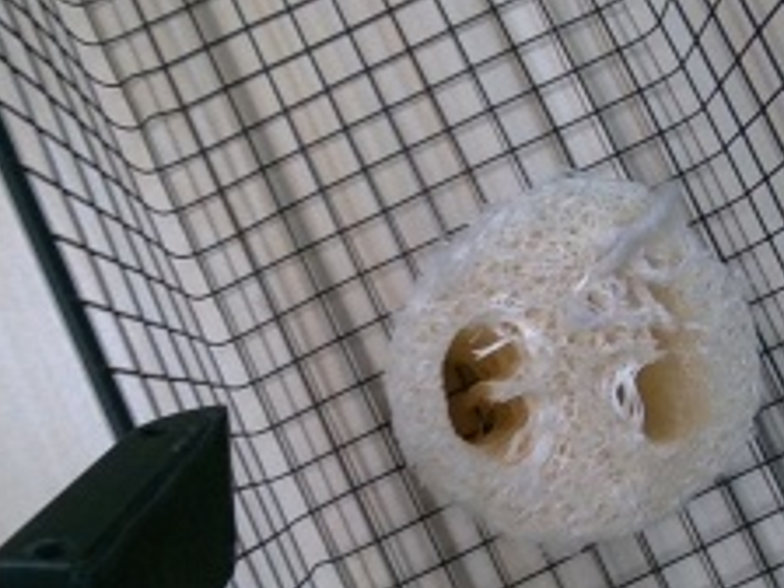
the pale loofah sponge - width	58 mm
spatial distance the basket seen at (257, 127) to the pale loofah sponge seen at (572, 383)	133 mm
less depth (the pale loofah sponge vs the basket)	The pale loofah sponge
